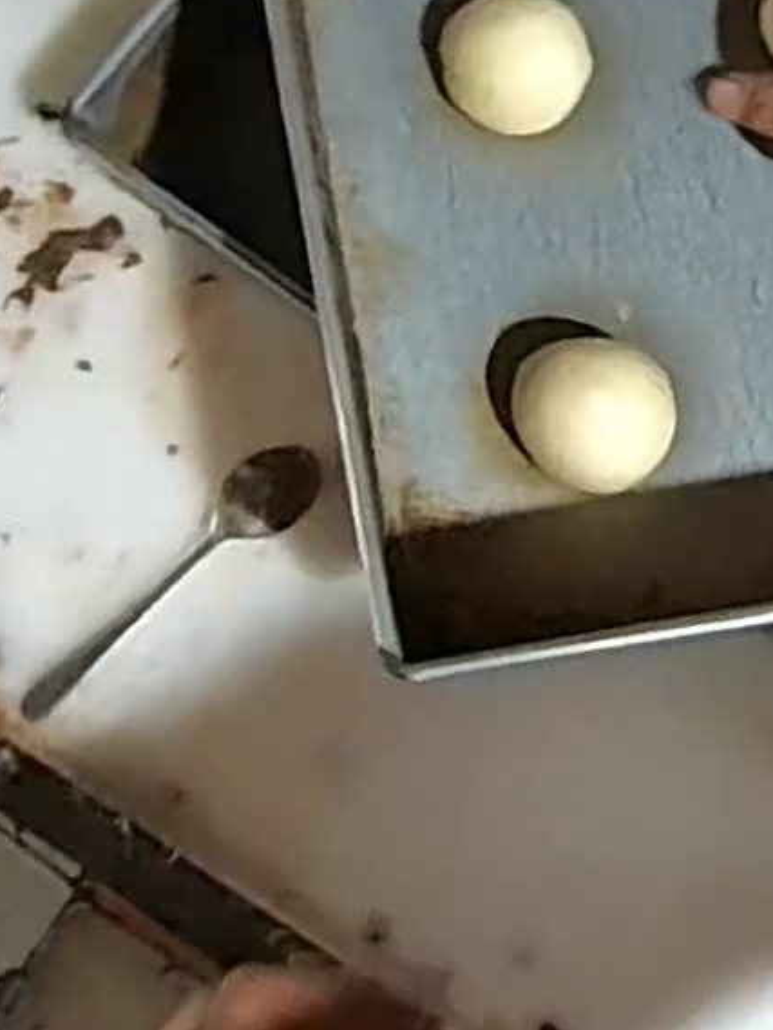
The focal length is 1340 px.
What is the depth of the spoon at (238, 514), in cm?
48.7
